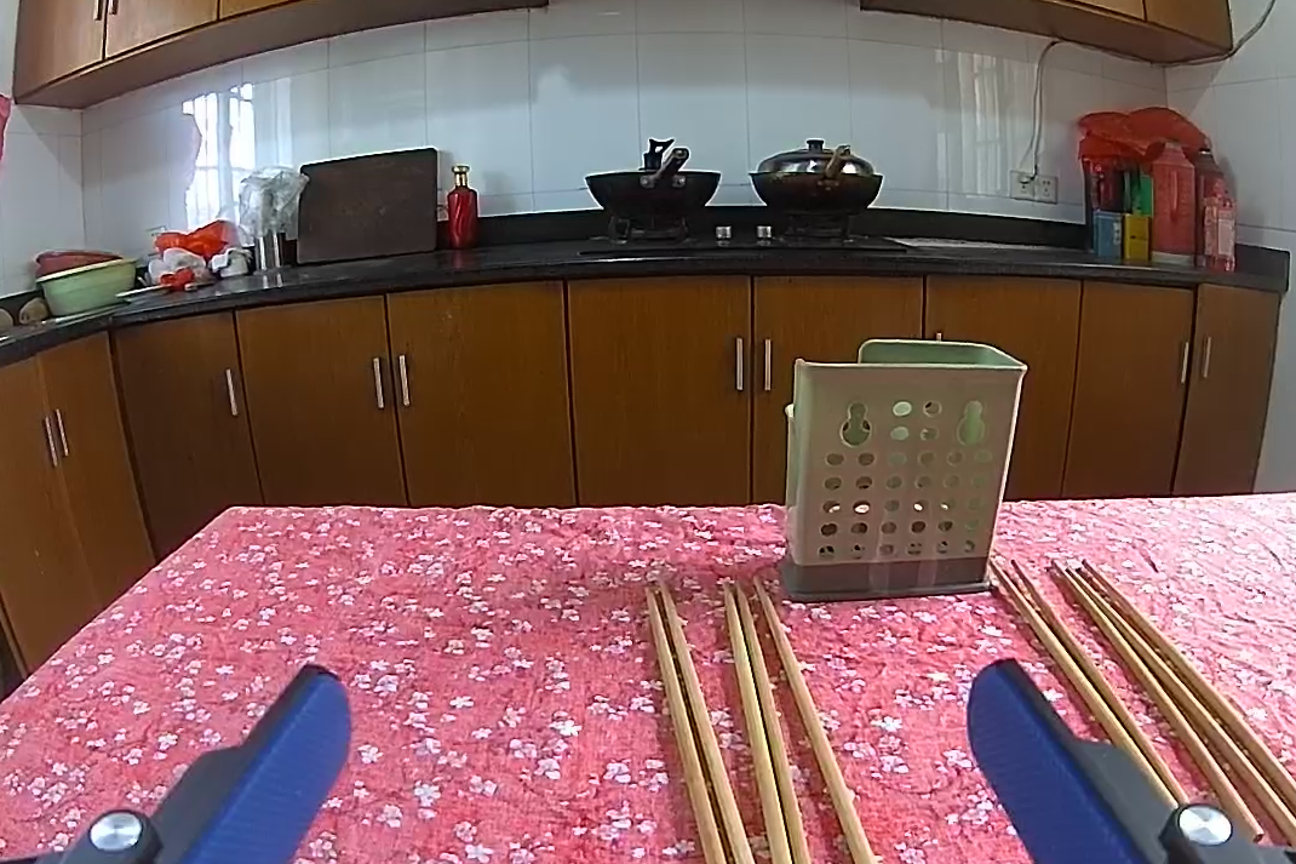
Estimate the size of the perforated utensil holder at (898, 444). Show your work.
Real size: about 15.3 cm
Edge pixels: (897, 594), (909, 341)
Size in pixels = sqrt((909 - 897)^2 + (594 - 341)^2) = 253 px
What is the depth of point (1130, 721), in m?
0.29
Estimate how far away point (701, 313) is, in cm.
149.2
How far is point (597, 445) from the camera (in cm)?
157.8
